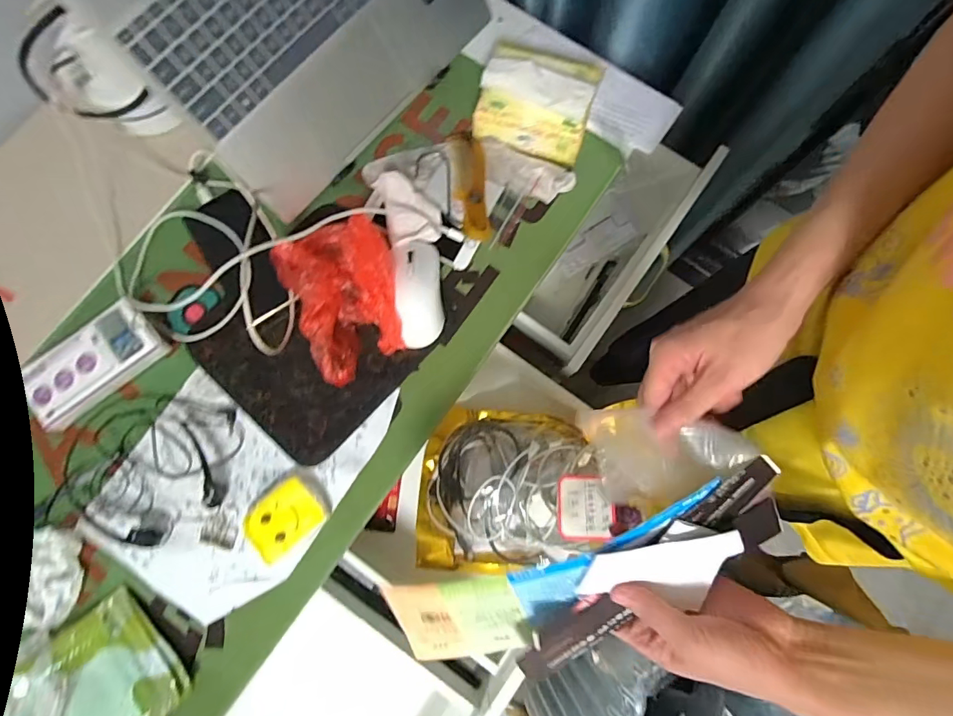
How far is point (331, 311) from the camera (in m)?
0.460
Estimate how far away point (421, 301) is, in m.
0.492
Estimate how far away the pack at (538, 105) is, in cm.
52.7
